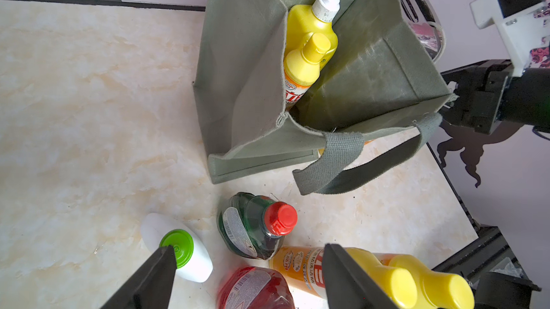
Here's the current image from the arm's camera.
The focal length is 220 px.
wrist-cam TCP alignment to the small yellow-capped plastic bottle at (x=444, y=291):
18 centimetres to the right, 12 centimetres down.
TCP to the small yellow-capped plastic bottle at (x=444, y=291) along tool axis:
5 centimetres.
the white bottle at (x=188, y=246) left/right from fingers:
5 centimetres to the left.
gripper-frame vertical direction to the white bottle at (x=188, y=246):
Down.
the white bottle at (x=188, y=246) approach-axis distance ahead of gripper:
6 centimetres.
